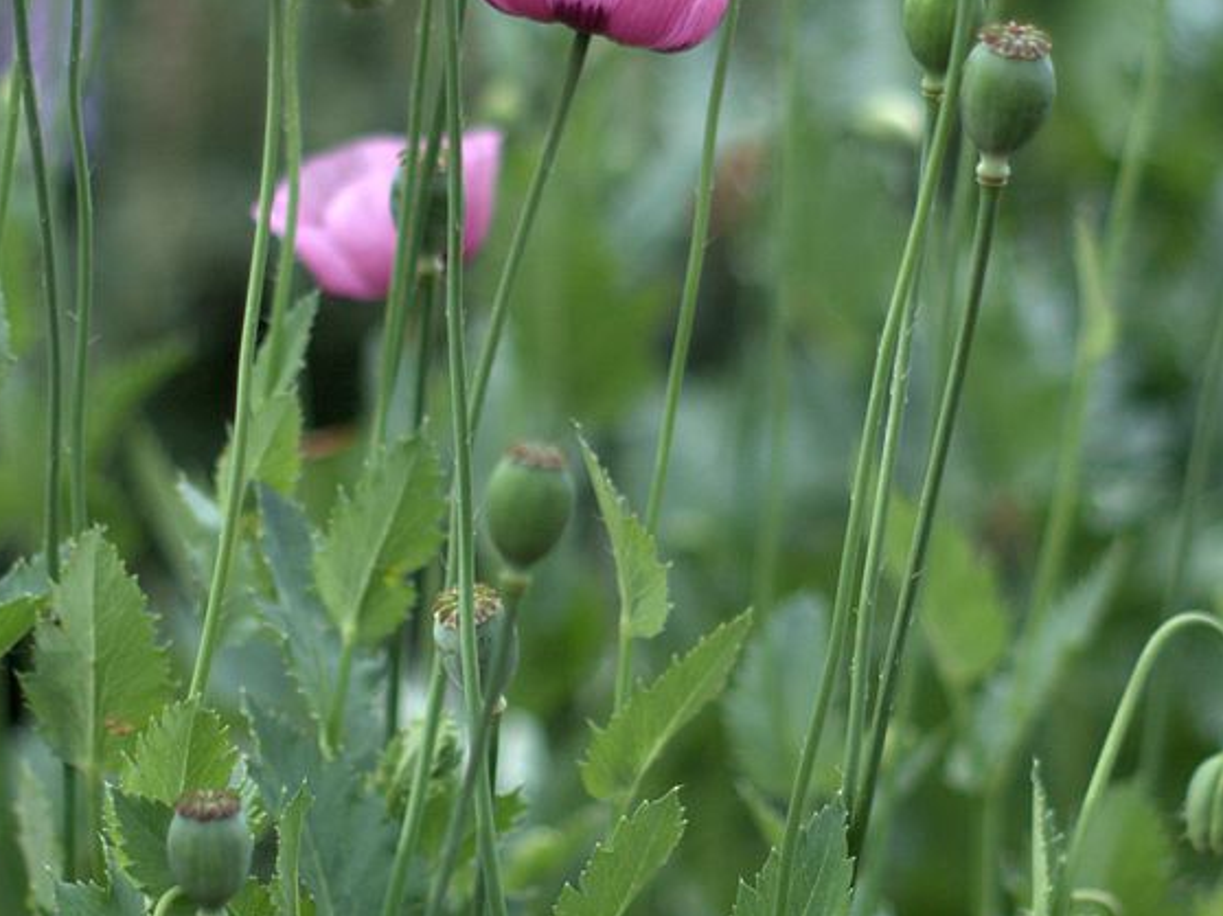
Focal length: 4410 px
[INFO] the poppy seed pod at <1007, 88> distance to camera: 1.15m.
[INFO] the spot at <601, 18> distance to camera: 1.24m.
[INFO] the spot at <288, 557> distance to camera: 1.34m.
[INFO] the poppy seed pod at <1007, 88> to the spot at <601, 18> dist: 0.14m.
